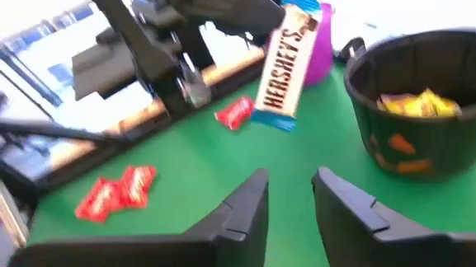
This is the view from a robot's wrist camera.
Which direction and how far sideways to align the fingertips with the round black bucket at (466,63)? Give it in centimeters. Best guess: 24.5 cm right.
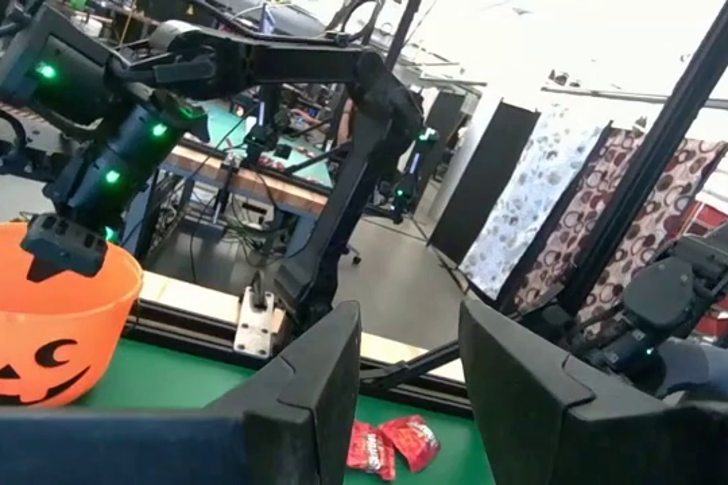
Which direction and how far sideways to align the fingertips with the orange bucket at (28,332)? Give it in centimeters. Best guess: 29.6 cm left.
